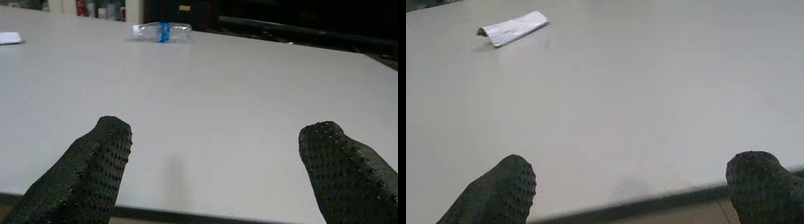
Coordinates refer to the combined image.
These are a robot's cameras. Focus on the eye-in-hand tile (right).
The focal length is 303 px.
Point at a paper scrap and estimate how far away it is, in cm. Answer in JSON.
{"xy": [512, 29], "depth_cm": 43.2}
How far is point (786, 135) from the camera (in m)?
0.192
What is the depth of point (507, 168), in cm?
8.7
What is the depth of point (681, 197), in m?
0.175
